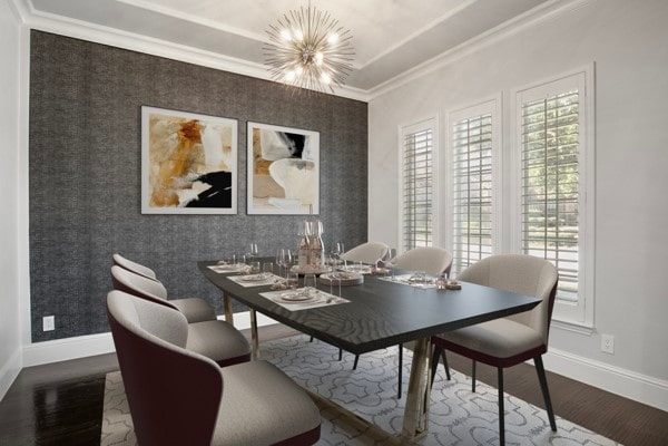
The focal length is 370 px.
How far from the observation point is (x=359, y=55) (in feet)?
13.1

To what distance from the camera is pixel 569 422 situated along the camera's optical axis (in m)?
2.18

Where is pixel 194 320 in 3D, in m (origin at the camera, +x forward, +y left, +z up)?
(2.54, 0.95, -0.66)

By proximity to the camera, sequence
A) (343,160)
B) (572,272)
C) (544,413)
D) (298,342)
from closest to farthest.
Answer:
(544,413)
(572,272)
(298,342)
(343,160)

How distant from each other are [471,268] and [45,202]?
344 cm

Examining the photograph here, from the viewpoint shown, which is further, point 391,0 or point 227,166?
point 227,166

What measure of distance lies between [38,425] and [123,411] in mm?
441

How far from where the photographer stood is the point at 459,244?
3.76m

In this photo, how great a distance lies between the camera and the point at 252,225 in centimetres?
415

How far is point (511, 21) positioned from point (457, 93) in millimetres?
770

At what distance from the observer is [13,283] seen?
9.49 feet

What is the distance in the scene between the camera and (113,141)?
341 centimetres

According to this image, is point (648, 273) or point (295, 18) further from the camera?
point (295, 18)

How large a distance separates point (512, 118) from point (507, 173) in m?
0.47

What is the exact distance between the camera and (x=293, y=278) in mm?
2150

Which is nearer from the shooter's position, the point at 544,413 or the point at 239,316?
the point at 544,413

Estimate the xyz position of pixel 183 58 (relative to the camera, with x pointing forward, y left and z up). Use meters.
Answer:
(3.72, 1.51, 1.64)

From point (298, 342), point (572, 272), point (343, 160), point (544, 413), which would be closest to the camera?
point (544, 413)

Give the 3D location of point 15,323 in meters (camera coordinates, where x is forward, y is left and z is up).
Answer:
(2.91, 2.49, -0.79)

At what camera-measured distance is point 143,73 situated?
3539 mm

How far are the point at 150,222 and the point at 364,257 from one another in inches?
82.0

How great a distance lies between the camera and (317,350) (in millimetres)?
3398

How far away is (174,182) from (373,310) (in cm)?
285
